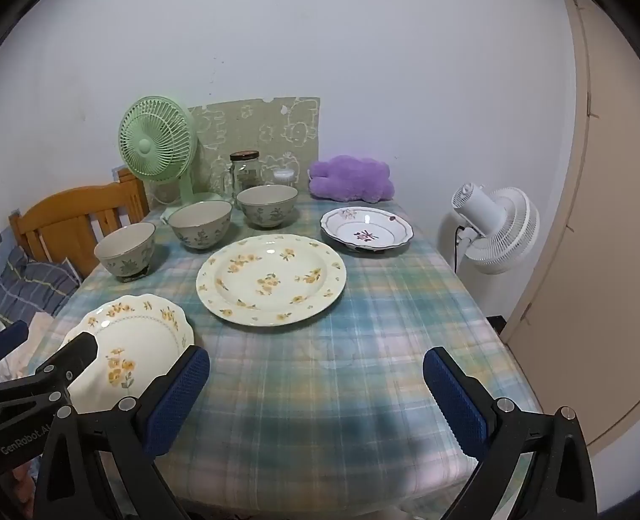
Say whether point (x=343, y=460) is located less than 80 millimeters from the camera that shot this. Reply YES or NO.
=> NO.
Say whether point (x=308, y=400) is located less than 100 millimeters from the camera that shot this. Reply YES or NO.
=> NO.
Say whether point (x=182, y=404) is located less than 40 millimeters from the camera that shot this. Reply YES or NO.
=> NO.
Say whether point (x=289, y=183) is located less than 1000 millimeters from the camera that shot this. Reply YES or NO.
=> YES.
Say whether point (x=269, y=436) is located less than 80 millimeters from the camera that shot this. Reply YES or NO.
=> NO.
Say whether point (x=181, y=96) is located less than 1000 millimeters from the camera that shot this. Reply YES or NO.
=> YES.
What is the depth value of point (x=245, y=101)?
=> 590 millimeters.
Between point (x=308, y=400) and point (x=289, y=183), how far is it?
=> 546 millimeters.
